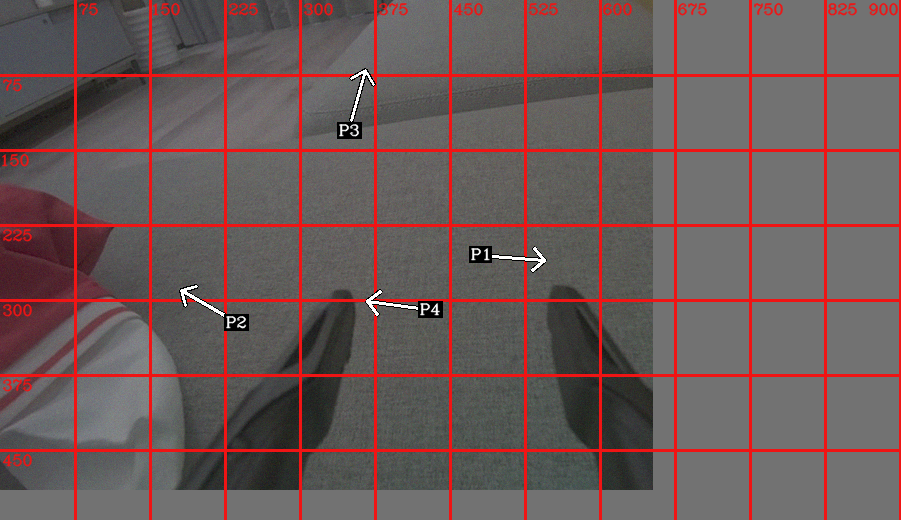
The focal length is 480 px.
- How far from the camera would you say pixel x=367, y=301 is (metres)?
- ~0.222 metres
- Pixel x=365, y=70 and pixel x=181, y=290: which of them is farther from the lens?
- pixel x=365, y=70
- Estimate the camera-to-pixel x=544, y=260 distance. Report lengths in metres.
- ~0.206 metres
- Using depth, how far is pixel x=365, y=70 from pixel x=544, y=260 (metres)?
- ~0.558 metres
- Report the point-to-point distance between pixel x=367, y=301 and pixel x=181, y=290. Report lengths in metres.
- ~0.108 metres
